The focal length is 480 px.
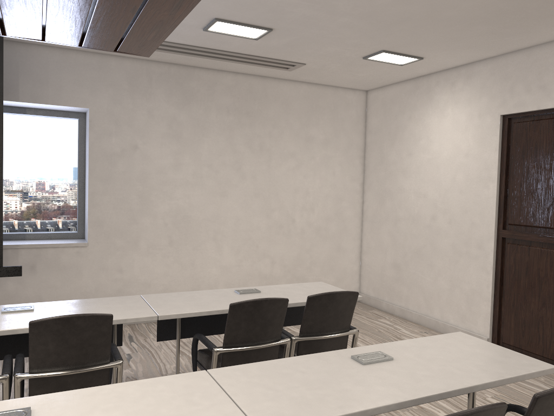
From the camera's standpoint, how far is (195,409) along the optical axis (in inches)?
66.9

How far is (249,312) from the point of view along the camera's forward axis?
2731 millimetres

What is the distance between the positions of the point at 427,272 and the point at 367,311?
103 cm

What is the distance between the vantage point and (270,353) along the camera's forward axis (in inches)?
115

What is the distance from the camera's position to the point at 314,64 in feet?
17.3

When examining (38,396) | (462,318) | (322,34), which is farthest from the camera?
(462,318)

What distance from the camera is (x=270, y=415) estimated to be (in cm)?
167

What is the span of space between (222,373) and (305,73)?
14.4ft

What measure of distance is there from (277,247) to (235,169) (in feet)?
3.77

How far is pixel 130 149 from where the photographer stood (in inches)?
207

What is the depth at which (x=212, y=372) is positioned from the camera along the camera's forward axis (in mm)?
2039

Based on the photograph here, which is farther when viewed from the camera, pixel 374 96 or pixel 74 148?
pixel 374 96

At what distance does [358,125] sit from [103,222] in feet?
11.7

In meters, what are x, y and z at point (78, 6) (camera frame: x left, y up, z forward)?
(1.01, 1.03, 2.44)

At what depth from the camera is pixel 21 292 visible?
487 centimetres

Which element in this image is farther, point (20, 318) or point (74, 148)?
point (74, 148)

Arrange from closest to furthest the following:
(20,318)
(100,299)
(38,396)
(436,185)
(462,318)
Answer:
(38,396)
(20,318)
(100,299)
(462,318)
(436,185)

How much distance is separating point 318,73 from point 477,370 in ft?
14.0

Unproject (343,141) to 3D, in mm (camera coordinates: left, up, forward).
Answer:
(-906, 901, 6505)

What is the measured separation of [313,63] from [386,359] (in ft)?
12.4

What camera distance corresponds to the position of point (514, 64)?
4.58 meters

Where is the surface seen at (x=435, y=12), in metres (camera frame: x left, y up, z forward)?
(-1.20, 1.48, 3.63)

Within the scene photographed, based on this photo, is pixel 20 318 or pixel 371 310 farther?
pixel 371 310
